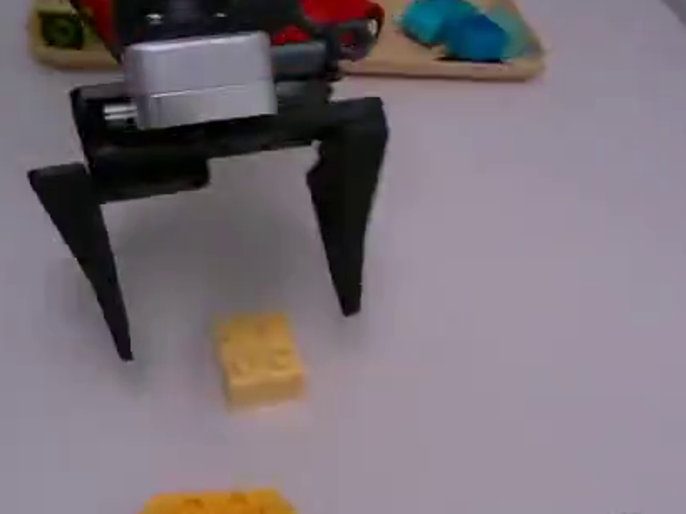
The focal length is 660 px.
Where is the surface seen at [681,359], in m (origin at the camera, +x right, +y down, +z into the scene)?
(0.168, 0.051, 0.337)

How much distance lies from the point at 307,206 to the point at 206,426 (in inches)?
5.94

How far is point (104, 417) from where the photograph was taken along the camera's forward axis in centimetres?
26.2

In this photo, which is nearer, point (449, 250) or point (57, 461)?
point (57, 461)

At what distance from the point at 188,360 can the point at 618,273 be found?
0.786ft

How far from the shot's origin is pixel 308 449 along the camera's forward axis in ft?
0.88

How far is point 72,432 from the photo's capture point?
0.836 feet

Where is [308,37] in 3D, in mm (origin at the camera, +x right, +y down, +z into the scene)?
(-14, -85, 265)

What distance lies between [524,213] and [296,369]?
191 millimetres

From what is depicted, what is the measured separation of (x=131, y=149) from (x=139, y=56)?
0.281ft

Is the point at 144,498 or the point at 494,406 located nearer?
the point at 144,498

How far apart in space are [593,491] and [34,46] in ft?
1.39

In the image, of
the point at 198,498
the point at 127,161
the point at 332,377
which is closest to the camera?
the point at 198,498

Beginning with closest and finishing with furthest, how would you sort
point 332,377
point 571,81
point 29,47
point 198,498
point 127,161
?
1. point 198,498
2. point 127,161
3. point 332,377
4. point 29,47
5. point 571,81

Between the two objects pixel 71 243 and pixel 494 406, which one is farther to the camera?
pixel 494 406

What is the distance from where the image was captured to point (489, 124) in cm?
46.4

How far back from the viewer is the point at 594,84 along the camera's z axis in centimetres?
52.6

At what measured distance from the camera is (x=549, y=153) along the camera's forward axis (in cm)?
45.1

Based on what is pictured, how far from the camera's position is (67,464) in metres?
0.24

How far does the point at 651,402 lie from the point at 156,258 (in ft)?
0.82

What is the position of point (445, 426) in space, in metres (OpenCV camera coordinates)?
(0.045, 0.074, 0.286)

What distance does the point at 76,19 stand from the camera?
430 millimetres

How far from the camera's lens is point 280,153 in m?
0.41
